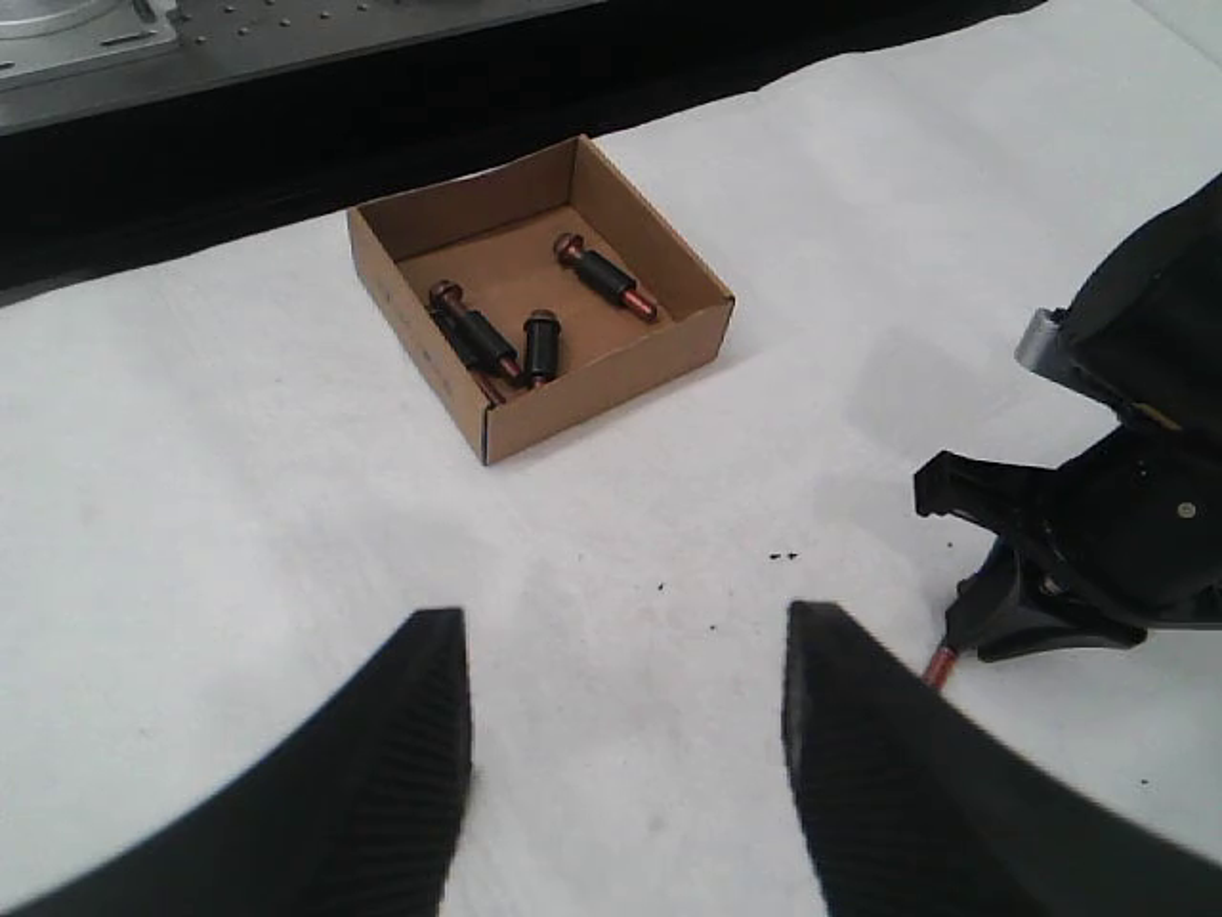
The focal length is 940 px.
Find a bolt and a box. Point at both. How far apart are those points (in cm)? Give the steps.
Bolt: pixel (940, 661), depth ≈ 43.1 cm
Box: pixel (608, 379), depth ≈ 46.8 cm
Difference in the image plane ≈ 19.9 cm
Depth difference = 46.8 - 43.1 = 3.7 cm
Distance = √(difference in the image plane² + depth difference²) = √(19.9² + 3.7²) = 20.2 cm
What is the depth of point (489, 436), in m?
0.45
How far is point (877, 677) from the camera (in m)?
0.09
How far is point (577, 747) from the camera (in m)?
0.39
